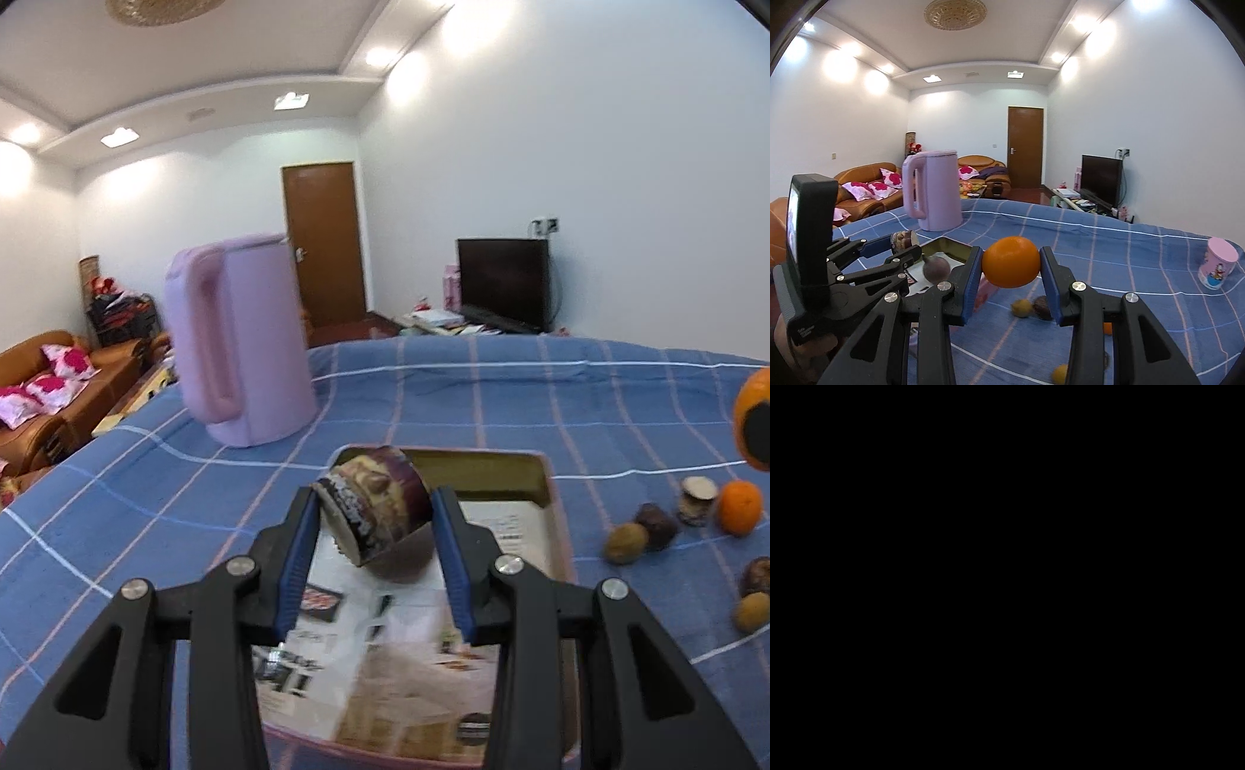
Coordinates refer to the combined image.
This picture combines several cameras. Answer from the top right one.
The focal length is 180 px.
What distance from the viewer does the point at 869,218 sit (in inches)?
16.73

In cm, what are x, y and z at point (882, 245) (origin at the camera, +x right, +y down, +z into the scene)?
(-15.4, 5.1, 17.8)

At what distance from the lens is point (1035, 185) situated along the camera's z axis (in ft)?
14.743

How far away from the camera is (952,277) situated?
8.3cm

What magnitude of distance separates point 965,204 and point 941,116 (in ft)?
13.783

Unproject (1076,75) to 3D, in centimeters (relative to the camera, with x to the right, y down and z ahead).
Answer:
(105.3, -200.8, 219.4)

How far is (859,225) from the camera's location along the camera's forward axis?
0.380m

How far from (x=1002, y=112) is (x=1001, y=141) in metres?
0.754

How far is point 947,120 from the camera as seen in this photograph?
3.901 m

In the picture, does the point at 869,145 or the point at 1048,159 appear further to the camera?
the point at 1048,159

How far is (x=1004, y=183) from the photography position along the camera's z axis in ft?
11.022

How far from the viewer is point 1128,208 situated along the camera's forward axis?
1.409m

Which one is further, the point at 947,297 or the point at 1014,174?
the point at 1014,174

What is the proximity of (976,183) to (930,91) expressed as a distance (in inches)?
115.87

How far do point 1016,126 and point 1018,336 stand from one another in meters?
4.391

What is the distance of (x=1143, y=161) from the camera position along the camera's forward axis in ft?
3.886

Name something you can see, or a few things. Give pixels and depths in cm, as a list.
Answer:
- dark round fruit [936, 269]: 25.4 cm

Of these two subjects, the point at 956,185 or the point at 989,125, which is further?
the point at 989,125
